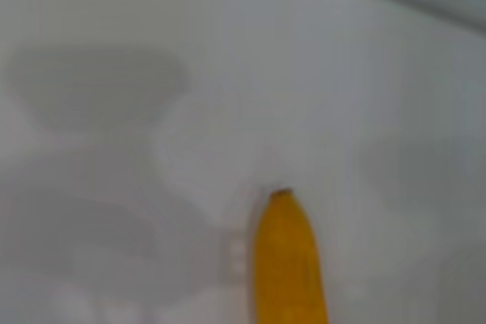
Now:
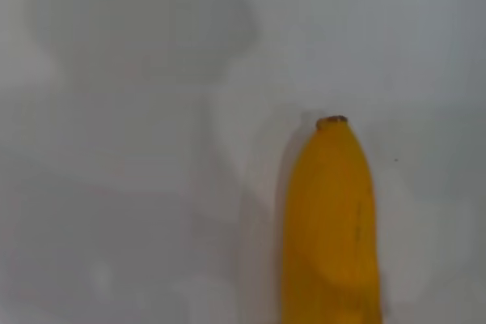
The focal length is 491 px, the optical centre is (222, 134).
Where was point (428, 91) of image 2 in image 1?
[354, 158]
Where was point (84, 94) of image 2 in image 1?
[94, 194]
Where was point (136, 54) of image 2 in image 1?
[130, 159]
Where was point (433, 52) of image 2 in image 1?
[354, 127]
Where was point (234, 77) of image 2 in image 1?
[205, 166]
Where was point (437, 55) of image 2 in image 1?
[357, 129]
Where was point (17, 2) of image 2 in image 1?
[41, 133]
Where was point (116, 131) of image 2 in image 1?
[120, 219]
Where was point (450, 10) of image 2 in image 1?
[363, 94]
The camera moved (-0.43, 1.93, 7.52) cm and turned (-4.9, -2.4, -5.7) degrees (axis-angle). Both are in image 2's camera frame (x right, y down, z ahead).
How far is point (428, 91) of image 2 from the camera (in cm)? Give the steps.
In image 1: (354, 158)
Lens distortion: small
Corrected for the turn = (354, 158) rotated by (4.9, 2.4, 5.7) degrees = (375, 130)
Disparity in x = 375 - 428 = -53 px
Pixels from centre = 375 - 222 = 153 px
Depth = (focal length × move right - pixels from centre × move ahead) / disparity = (491 × (-0.43) - 153 × 7.52) / (-53) = (-211.13 - 1150.56) / (-53) = -1361.69 / (-53) = 25.7 cm
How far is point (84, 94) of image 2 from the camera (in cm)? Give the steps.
In image 1: (94, 194)
Lens distortion: small
Corrected for the turn = (94, 194) rotated by (4.9, 2.4, 5.7) degrees = (113, 140)
Disparity in y = 140 - 94 = 46 px
Pixels from centre = 140 - 134 = 6 px
Depth = (focal length × move down - pixels from centre × move ahead) / disparity = (491 × 1.93 - 6 × 7.52) / 46 = (947.63 - 45.12) / 46 = 902.51 / 46 = 19.6 cm
